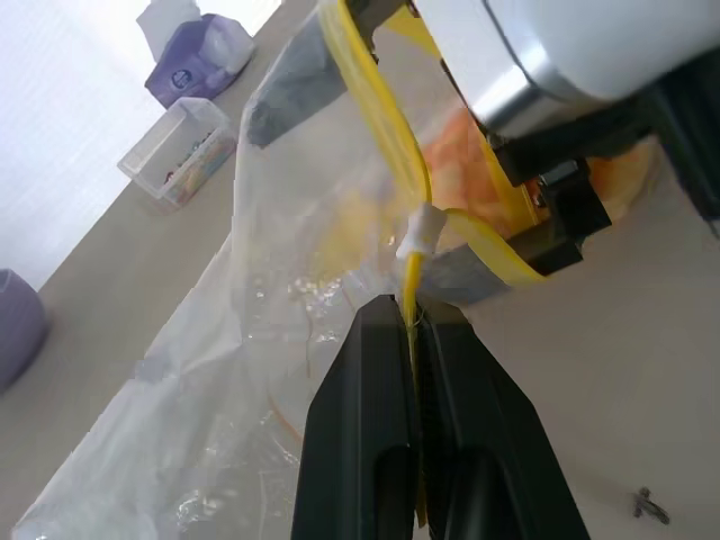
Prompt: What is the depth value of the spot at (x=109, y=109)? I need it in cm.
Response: About 78.3 cm

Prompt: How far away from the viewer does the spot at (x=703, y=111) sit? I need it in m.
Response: About 0.079 m

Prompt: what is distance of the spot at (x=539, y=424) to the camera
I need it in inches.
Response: About 2.5 in

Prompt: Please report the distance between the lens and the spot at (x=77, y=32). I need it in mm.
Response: About 734 mm

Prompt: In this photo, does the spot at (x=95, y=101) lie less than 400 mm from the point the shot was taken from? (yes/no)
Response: No

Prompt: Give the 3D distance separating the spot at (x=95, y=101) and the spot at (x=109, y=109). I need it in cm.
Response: About 2.4 cm

